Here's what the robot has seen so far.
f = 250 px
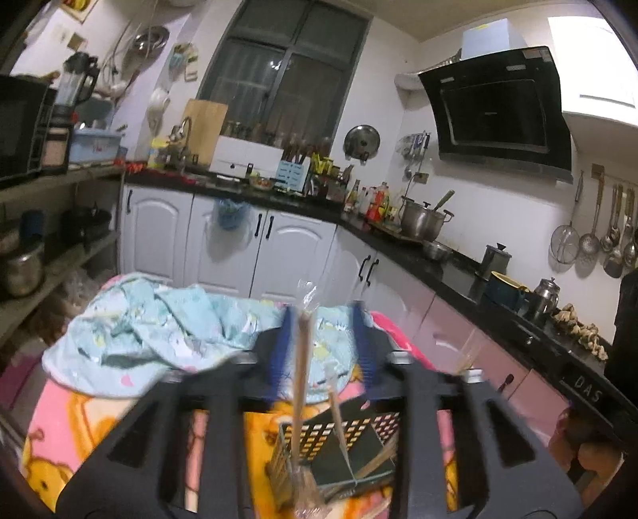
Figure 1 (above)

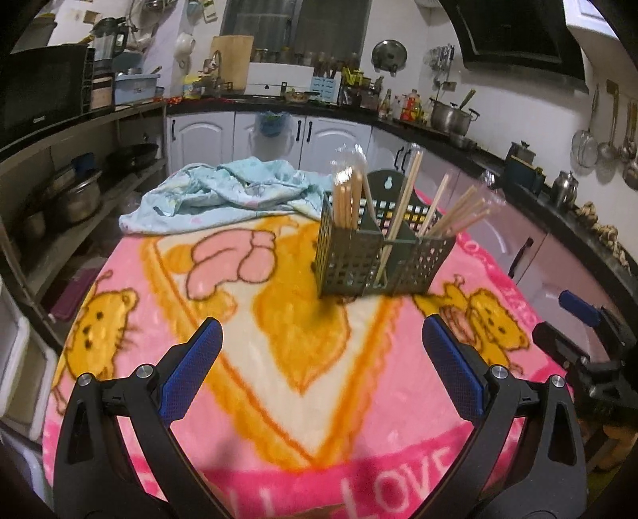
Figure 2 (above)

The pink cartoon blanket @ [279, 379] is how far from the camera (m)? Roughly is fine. 0.2 m
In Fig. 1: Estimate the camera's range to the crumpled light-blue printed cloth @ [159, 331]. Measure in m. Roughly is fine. 0.3 m
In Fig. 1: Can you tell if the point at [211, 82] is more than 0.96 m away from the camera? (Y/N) Y
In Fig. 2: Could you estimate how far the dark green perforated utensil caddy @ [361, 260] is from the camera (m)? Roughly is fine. 0.3 m
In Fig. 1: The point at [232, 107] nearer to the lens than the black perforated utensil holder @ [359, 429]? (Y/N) N
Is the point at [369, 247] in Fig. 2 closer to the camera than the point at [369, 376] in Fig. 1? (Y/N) N
